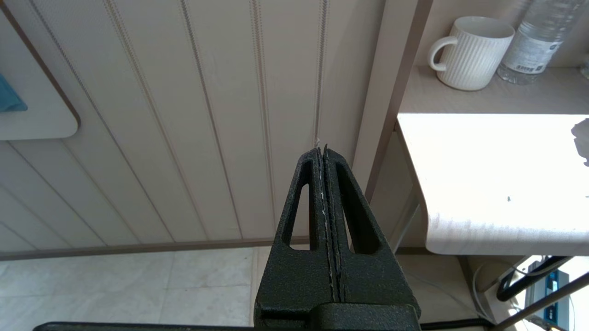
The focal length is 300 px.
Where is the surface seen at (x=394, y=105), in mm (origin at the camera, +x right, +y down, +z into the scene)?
(149, -95, 462)

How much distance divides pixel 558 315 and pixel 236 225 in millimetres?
1182

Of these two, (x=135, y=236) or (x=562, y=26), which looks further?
(x=135, y=236)

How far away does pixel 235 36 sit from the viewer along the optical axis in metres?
0.552

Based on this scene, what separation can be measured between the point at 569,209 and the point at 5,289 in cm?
170.9

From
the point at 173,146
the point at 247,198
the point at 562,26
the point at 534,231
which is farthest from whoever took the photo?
the point at 247,198

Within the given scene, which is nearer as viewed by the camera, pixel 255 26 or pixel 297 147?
pixel 255 26

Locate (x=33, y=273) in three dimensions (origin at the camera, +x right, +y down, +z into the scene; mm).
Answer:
(-1060, 425, 1188)

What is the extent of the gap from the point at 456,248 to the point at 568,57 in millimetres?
514

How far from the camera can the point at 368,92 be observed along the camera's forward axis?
613 millimetres

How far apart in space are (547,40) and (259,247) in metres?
1.033

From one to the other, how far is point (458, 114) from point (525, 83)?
176mm

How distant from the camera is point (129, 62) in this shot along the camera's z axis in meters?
0.581

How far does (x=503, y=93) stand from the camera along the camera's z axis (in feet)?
1.767

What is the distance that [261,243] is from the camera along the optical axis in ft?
3.837

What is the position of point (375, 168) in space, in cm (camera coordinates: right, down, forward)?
(16.1, 0.2, 61.8)

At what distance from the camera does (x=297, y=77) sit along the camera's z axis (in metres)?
0.620

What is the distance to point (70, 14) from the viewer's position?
512 millimetres

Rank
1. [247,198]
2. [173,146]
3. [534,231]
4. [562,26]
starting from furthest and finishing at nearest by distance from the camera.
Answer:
[247,198] → [173,146] → [562,26] → [534,231]

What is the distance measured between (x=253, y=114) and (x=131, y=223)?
2.181 ft

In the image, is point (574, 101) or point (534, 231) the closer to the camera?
point (534, 231)

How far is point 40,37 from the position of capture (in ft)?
1.758

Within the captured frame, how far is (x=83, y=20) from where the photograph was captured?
1.708ft
